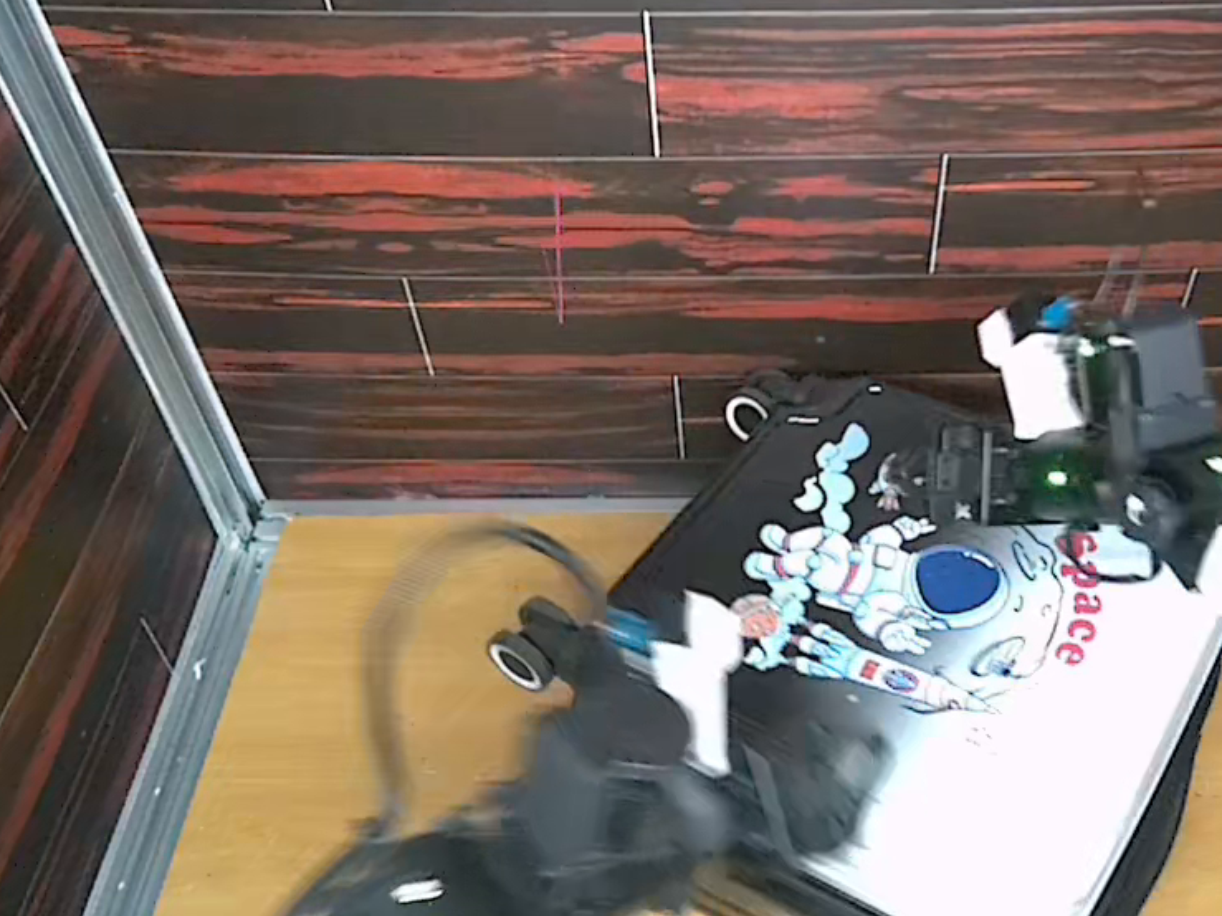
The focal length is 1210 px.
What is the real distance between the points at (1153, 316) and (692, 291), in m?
0.50
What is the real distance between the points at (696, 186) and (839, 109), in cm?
12.7
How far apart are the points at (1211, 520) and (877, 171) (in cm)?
48.3
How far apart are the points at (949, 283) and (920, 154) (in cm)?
10.9
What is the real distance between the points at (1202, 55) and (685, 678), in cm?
65.1
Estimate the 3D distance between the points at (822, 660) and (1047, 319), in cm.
26.4
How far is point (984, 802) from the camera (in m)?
0.78
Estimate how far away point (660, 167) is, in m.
0.95
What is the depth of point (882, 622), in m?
0.85
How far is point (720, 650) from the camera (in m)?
0.63
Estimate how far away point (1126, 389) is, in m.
0.67
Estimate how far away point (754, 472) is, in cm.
94.4
